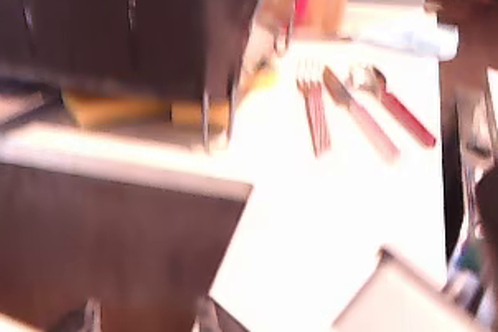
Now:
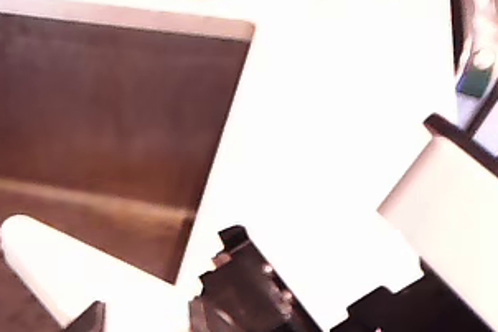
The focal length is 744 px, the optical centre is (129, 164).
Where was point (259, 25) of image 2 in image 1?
[257, 186]
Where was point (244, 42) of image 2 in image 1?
[241, 201]
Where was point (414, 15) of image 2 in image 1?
[407, 187]
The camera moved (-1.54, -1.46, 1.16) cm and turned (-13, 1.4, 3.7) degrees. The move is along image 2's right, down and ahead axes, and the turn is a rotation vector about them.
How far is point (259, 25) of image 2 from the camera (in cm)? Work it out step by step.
Match in image 1: (257, 186)
Lens distortion: small
Without the rotation = (257, 186) rotated by (13, -1.4, -3.7) degrees = (236, 8)
Disparity in x = 236 - 259 = -23 px
Pixels from centre = 236 - 129 = 107 px
Depth = (focal length * move right - pixels from centre * move ahead) / disparity = (744 * (-1.54) - 107 * 1.16) / (-23) = (-1145.76 - 124.12) / (-23) = -1269.88 / (-23) = 55.2 cm
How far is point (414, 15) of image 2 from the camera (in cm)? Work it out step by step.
Match in image 1: (407, 187)
Lens distortion: small
Without the rotation = (407, 187) rotated by (13, -1.4, -3.7) degrees = (388, -1)
Disparity in x = 388 - 414 = -26 px
Pixels from centre = 388 - 129 = 259 px
Depth = (focal length * move right - pixels from centre * move ahead) / disparity = (744 * (-1.54) - 259 * 1.16) / (-26) = (-1145.76 - 300.44) / (-26) = -1446.2 / (-26) = 55.6 cm
